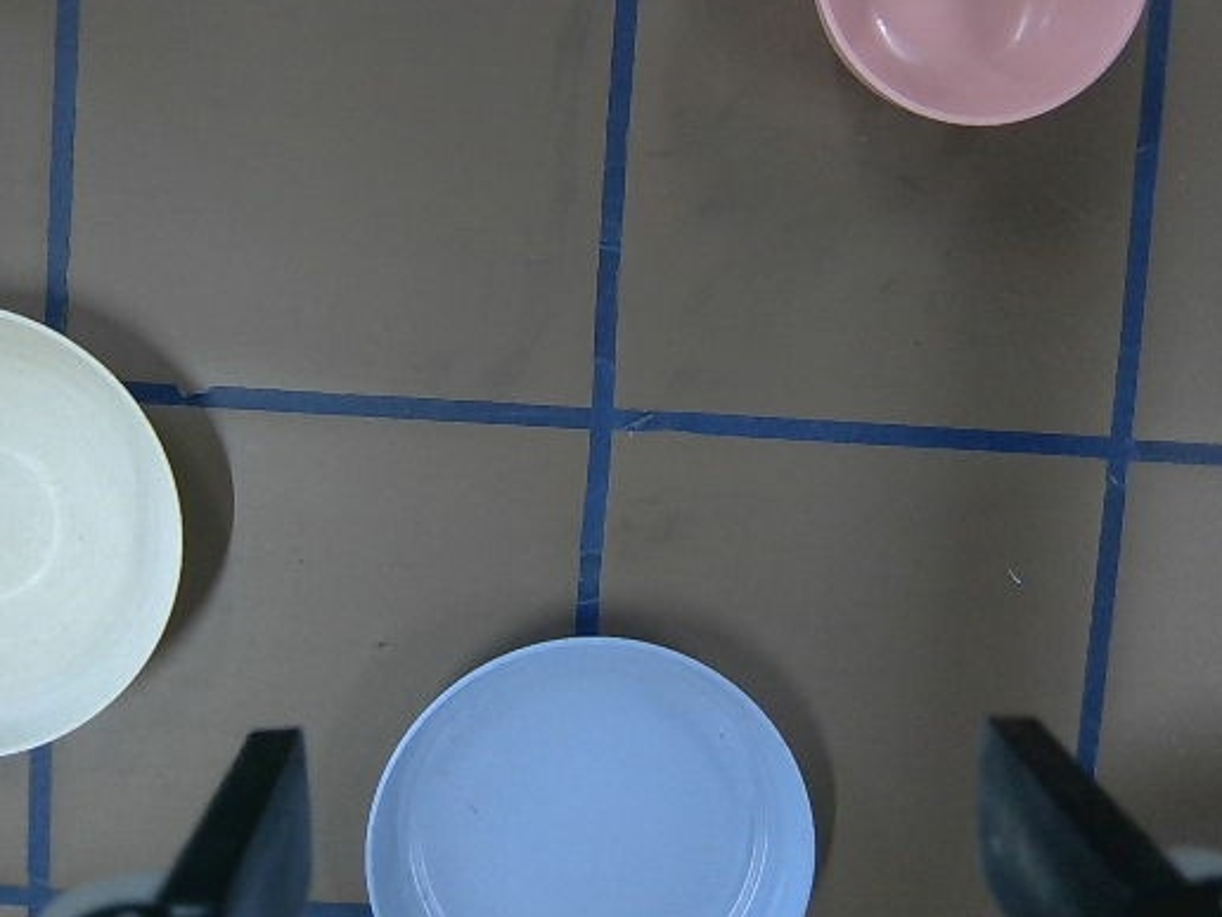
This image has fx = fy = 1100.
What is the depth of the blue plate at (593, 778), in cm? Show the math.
True size ≈ 18.8 cm
Opposite edges: (382, 778), (801, 778)
Size in the image = 801 − 382 = 419 px
Depth = focal length × true size ÷ size in the image = 1100 × 18.8 ÷ 419 = 49.4 cm
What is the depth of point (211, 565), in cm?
50.1
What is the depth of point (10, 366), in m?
0.48
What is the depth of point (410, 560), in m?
0.50
